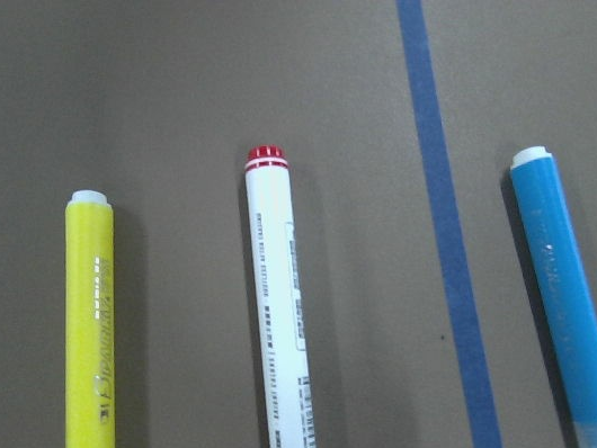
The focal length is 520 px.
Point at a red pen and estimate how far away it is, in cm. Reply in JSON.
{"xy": [290, 413], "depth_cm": 16.9}
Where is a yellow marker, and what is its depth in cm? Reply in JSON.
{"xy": [89, 214], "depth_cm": 17.8}
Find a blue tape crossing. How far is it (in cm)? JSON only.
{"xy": [429, 130], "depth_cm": 20.1}
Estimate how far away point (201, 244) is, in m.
0.193
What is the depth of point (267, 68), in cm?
20.5
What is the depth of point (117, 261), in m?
0.190
